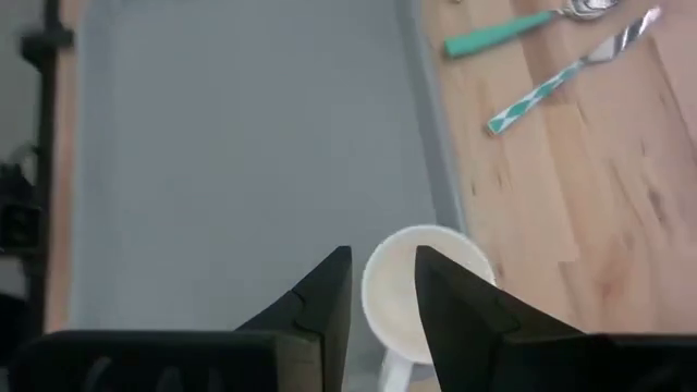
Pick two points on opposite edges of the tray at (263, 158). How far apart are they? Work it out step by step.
Real size ≈ 36.9 cm
Opposite edges: (76, 164), (451, 164)
Size in pixels = 451 - 76 = 375 px
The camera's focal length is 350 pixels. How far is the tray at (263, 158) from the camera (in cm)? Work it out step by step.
Depth = focal length * real size / size in pixels = 350 * 36.9 / 375 = 34.4 cm
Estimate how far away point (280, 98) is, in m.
0.37
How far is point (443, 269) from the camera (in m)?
0.09
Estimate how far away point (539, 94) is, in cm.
35.0
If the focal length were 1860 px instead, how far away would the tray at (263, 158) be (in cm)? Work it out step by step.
Depth = focal length * real size / size in pixels = 1860 * 36.9 / 375 = 183.0 cm
